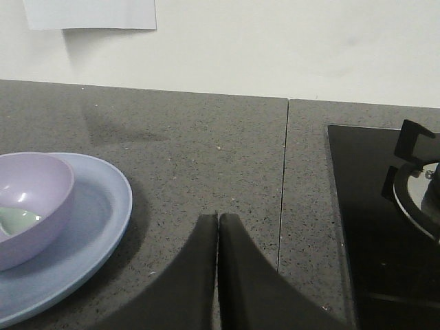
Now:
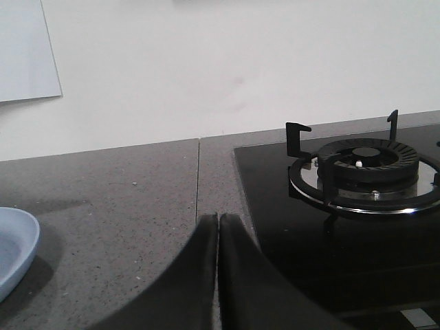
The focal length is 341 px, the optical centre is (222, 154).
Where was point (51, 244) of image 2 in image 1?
[138, 207]
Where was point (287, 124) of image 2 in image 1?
[406, 121]
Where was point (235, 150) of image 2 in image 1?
[329, 127]
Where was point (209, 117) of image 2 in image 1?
[305, 79]
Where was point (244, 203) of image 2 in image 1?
[335, 208]
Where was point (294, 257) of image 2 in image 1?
[390, 305]
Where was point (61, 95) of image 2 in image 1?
[156, 29]
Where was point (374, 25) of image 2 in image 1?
out of view
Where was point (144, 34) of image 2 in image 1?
out of view
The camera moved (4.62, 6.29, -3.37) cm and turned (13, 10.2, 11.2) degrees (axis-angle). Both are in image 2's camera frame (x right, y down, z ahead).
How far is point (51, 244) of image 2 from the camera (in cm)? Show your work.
Same point in image 1: (138, 207)
Lens distortion: small
With the camera's turn undone = (138, 207) rotated by (-13, -10.2, -11.2) degrees = (83, 321)
Parallax in y = 321 − 244 = 77 px
Pixels from centre = 321 − 154 = 167 px
Depth = (focal length × move down − pixels from centre × move ahead) ÷ parallax = (341 × 6.29 − 167 × (-3.37)) ÷ 77 = (2144.89 − (-562.79)) ÷ 77 = 2707.68 ÷ 77 = 35.2 cm
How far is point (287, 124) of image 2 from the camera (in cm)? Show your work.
Same point in image 1: (406, 121)
Lens distortion: small
With the camera's turn undone = (406, 121) rotated by (-13, -10.2, -11.2) degrees = (331, 171)
Parallax in y = 171 − 124 = 47 px
Pixels from centre = 171 − 154 = 17 px
Depth = (focal length × move down − pixels from centre × move ahead) ÷ parallax = (341 × 6.29 − 17 × (-3.37)) ÷ 47 = (2144.89 − (-57.29)) ÷ 47 = 2202.18 ÷ 47 = 46.9 cm
